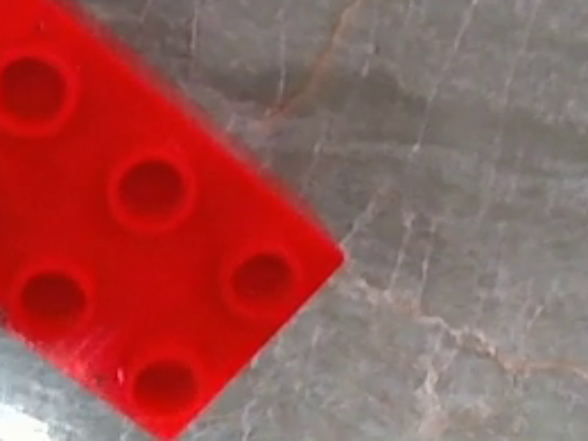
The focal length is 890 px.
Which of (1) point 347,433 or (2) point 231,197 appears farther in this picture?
(1) point 347,433

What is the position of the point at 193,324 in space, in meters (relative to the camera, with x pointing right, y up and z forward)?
(-0.012, -0.012, 0.102)

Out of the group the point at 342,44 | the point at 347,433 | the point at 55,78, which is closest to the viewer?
the point at 55,78

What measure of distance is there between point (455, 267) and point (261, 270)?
0.039 metres

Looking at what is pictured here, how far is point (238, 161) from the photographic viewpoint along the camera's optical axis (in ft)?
0.318

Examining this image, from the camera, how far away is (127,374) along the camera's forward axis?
0.099 meters

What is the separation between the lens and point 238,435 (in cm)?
13.1

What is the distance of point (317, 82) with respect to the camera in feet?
0.377

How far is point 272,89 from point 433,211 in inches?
1.14

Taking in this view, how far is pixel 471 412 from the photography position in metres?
0.137

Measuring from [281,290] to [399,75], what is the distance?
3.5 cm

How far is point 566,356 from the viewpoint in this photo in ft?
0.451

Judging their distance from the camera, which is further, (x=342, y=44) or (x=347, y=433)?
(x=347, y=433)

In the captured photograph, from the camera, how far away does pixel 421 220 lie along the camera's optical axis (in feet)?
0.410

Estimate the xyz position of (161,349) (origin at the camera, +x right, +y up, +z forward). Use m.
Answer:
(-0.015, -0.014, 0.101)

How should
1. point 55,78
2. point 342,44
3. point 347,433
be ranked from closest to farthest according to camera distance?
point 55,78 → point 342,44 → point 347,433

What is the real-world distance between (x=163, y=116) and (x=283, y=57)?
0.026 metres

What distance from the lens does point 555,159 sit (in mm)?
126

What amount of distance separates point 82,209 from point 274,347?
4.2 cm

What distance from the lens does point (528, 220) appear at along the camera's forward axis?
0.421ft

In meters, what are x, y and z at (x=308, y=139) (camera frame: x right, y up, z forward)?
(0.002, 0.011, 0.117)

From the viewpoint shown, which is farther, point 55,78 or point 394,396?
point 394,396

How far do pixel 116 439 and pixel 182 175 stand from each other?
52 millimetres
